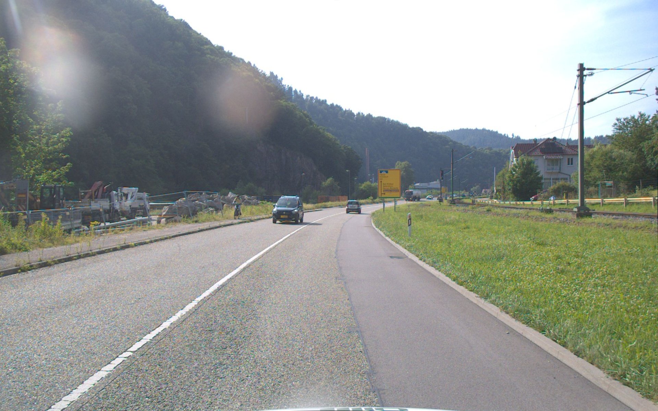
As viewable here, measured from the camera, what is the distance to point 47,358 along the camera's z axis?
17.6ft

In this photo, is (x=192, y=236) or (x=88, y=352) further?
(x=192, y=236)

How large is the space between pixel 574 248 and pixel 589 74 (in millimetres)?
16399

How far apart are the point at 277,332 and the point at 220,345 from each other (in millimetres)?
828

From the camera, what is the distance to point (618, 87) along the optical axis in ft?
93.9

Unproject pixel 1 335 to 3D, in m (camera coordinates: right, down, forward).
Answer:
(-3.75, 1.43, 6.23)

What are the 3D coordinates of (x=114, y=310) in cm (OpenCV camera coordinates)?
(-310, 146, 782)

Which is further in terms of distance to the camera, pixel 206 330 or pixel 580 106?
pixel 580 106

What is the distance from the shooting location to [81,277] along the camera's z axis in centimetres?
1094

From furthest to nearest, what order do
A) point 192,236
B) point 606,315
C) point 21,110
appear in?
point 21,110 > point 192,236 > point 606,315

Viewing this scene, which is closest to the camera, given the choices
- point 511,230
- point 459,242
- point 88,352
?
point 88,352

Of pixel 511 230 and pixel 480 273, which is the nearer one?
pixel 480 273

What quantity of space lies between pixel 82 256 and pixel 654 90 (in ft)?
235

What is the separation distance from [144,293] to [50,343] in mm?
3423

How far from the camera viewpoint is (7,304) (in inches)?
315

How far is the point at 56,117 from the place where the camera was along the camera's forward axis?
5478cm

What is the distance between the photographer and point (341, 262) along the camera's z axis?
14628mm

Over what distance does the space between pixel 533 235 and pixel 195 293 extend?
12432 mm

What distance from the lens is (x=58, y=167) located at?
5187cm

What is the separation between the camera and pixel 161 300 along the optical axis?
8.62 metres

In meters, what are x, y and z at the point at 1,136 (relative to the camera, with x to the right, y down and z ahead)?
(-27.63, -5.20, 46.01)

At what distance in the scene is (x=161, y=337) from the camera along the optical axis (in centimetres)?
636

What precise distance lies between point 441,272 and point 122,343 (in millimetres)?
7492
